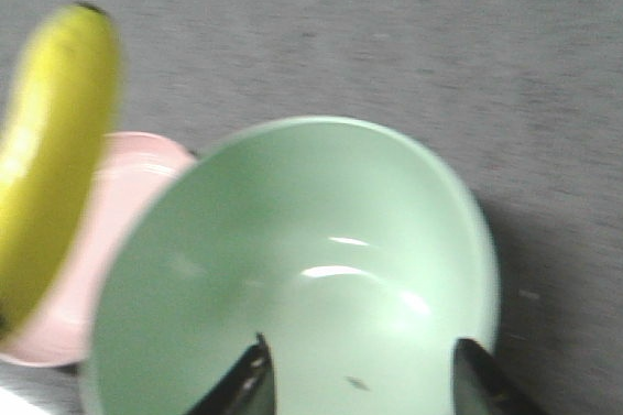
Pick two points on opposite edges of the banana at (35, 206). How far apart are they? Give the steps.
Real size ~ 15.8 cm
Opposite edges: (3, 338), (87, 3)
Size in pixels = sqrt((87 - 3)**2 + (338 - 3)**2) = 345 px
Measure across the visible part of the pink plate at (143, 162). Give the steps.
Real size ~ 18.7 cm
Opposite edges: (40, 365), (158, 135)
Size in pixels = sqrt((158 - 40)**2 + (365 - 135)**2) = 259 px
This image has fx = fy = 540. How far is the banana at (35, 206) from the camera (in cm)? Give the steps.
Distance from the camera = focal length * real size / size in pixels = 540 * 15.8 / 345 = 24.7 cm
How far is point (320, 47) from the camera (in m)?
0.478
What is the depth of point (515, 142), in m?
0.362
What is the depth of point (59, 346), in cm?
38.2
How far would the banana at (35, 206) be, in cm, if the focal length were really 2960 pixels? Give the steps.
Distance from the camera = focal length * real size / size in pixels = 2960 * 15.8 / 345 = 135.6 cm
